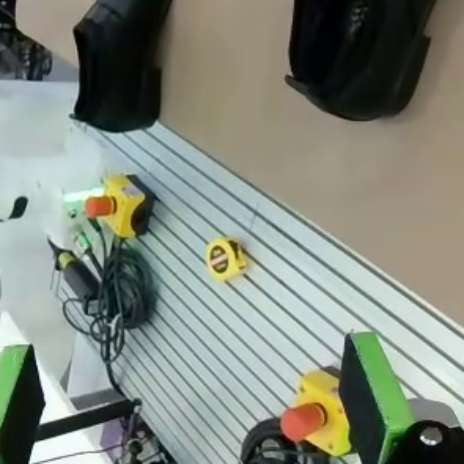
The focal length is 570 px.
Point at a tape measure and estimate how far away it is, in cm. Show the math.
Pixel: (224, 254)
Edges: (226, 238), (226, 280)
Apparent size = 280 - 238 = 42 px
Actual size ~ 5.9 cm
Depth = focal length * actual size / apparent size = 570 * 5.9 / 42 = 80.1 cm
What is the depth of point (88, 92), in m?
0.635
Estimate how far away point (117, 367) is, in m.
1.092
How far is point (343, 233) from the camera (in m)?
0.477
